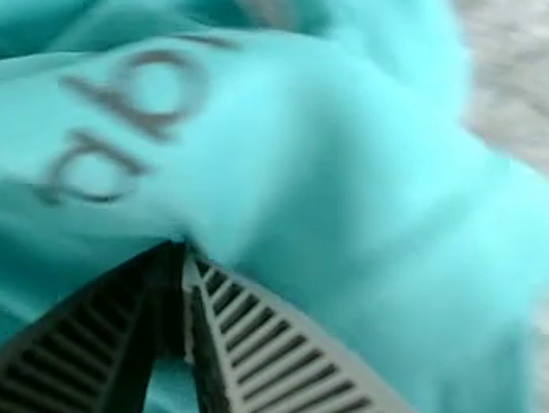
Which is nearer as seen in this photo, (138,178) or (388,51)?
(138,178)

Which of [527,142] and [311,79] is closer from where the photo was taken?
[311,79]

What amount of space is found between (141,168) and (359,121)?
0.03 m

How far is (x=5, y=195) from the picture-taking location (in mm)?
112

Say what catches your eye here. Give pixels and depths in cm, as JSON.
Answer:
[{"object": "teal shirt", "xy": [336, 143], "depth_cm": 10.7}]

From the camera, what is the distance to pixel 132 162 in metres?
0.10

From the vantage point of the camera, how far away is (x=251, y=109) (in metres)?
0.10

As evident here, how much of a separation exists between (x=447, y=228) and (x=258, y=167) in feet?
0.10

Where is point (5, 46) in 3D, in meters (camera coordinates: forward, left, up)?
(0.132, 0.052, 0.031)

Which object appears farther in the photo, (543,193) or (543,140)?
(543,140)

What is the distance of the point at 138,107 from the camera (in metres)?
0.10

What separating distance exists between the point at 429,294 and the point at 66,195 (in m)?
0.06

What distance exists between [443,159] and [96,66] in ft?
0.18

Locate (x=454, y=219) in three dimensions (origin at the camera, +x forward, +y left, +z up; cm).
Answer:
(10.9, -2.7, -0.2)

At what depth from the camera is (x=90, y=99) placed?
104 millimetres

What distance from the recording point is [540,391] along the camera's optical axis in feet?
0.56

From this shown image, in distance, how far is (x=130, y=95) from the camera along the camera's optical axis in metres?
0.10

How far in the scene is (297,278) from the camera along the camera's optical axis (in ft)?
0.37
